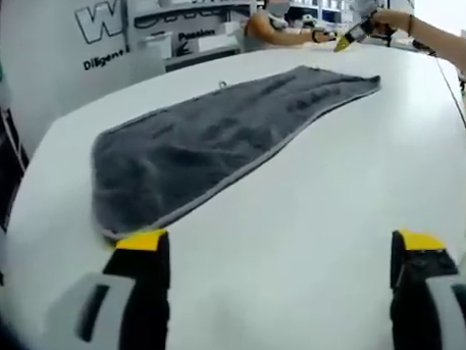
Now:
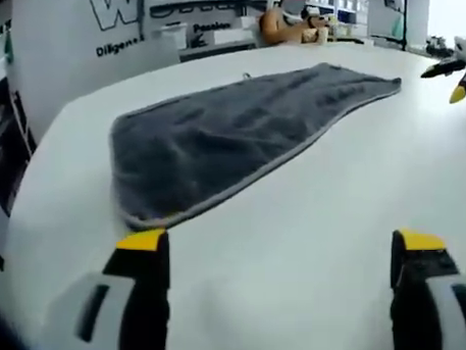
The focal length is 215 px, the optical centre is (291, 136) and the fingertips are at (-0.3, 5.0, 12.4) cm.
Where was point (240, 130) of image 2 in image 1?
[208, 141]
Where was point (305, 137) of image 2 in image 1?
[270, 145]
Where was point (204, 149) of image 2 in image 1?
[173, 163]
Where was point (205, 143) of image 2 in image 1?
[174, 157]
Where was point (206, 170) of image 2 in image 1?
[174, 184]
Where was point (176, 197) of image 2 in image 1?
[145, 211]
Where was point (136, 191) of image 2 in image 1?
[111, 206]
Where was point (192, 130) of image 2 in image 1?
[164, 144]
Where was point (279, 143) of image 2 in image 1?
[242, 154]
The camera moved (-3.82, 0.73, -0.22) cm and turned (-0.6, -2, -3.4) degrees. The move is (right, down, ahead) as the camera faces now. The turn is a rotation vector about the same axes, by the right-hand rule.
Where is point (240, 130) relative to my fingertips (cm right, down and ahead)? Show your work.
Same point in image 1: (208, 141)
Lens distortion: too large to triangulate
Estimated depth ≈ 30.9 cm
Right of the camera ≈ -7.5 cm
Down from the camera ≈ -0.9 cm
Offset = (right, down, depth) - fingertips = (-7.5, -0.9, 30.9) - (-0.3, 5.0, 12.4) = (-7.2, -5.9, 18.5) cm
Between the fingers? no
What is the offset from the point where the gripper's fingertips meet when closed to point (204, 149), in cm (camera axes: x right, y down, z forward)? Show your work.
Same point in image 1: (173, 163)
Lens distortion: too large to triangulate
Estimated depth ≈ 26.5 cm
Right of the camera ≈ -11.3 cm
Down from the camera ≈ 1.8 cm
Offset = (right, down, depth) - fingertips = (-11.3, 1.8, 26.5) - (-0.3, 5.0, 12.4) = (-11.0, -3.2, 14.1) cm
Between the fingers? no
